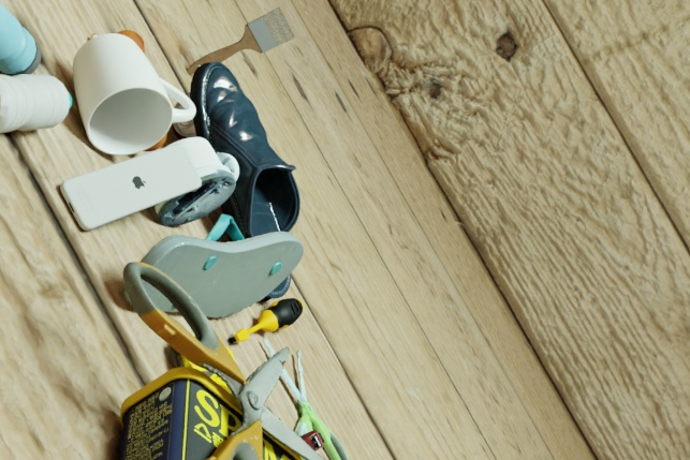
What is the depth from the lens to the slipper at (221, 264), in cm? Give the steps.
Opposite edges: (149, 298), (298, 239)
Actual size across the view ≈ 14.6 cm
Size in the image = √((298 − 149)² + (298 − 239)²) = 160 px
Focal length ≈ 980 px
Distance from the camera = focal length × actual size ÷ size in the image = 980 × 14.6 ÷ 160 = 89.4 cm
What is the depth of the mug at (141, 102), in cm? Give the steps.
Opposite edges: (80, 47), (159, 144)
Actual size across the view ≈ 11.7 cm
Size in the image = √((159 − 80)² + (144 − 47)²) = 125 px
Distance from the camera = focal length × actual size ÷ size in the image = 980 × 11.7 ÷ 125 = 91.7 cm
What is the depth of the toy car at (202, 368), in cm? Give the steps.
Opposite edges: (171, 348), (234, 389)
Actual size across the view ≈ 6.4 cm
Size in the image = √((234 − 171)² + (389 − 348)²) = 75 px
Distance from the camera = focal length × actual size ÷ size in the image = 980 × 6.4 ÷ 75 = 83.6 cm
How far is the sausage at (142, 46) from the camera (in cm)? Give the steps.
Opposite edges: (128, 29), (159, 147)
Actual size across the view ≈ 12.4 cm
Size in the image = √((159 − 128)² + (147 − 29)²) = 122 px
Distance from the camera = focal length × actual size ÷ size in the image = 980 × 12.4 ÷ 122 = 99.6 cm
